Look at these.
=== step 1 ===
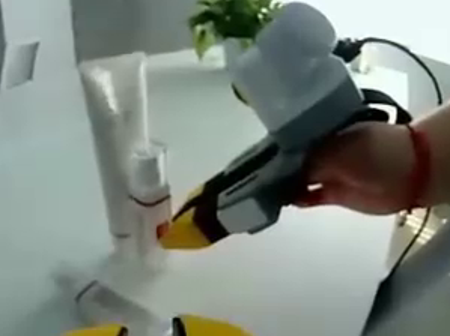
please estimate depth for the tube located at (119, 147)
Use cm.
22.7 cm
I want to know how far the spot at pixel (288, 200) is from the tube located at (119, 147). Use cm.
12.7 cm
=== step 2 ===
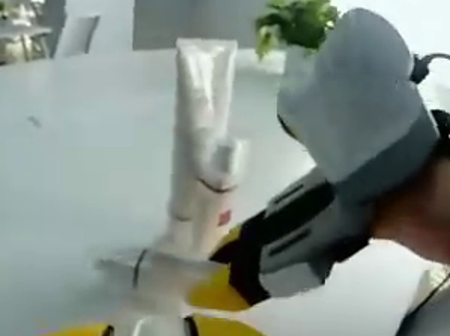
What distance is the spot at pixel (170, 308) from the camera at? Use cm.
23.1 cm
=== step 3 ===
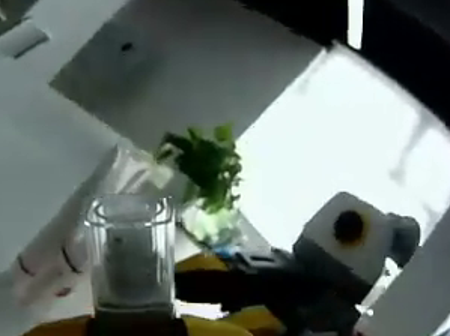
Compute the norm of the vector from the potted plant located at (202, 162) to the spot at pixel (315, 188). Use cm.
159.1 cm
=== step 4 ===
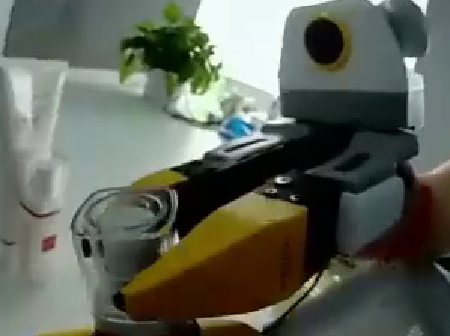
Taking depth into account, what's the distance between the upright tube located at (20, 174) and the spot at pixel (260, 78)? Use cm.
238.8 cm
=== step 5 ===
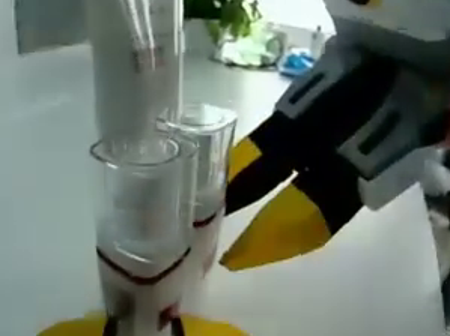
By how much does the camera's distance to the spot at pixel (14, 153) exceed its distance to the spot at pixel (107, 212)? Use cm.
22.1 cm
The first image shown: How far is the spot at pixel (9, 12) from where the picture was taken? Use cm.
204.2 cm
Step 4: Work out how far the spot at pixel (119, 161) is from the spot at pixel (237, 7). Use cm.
223.5 cm
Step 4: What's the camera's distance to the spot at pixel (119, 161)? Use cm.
53.8 cm
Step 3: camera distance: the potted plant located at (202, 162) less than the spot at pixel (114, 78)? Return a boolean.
true
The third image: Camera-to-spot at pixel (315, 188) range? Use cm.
253.1 cm
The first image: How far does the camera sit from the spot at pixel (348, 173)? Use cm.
19.5 cm
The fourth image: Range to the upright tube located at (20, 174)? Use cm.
19.5 cm
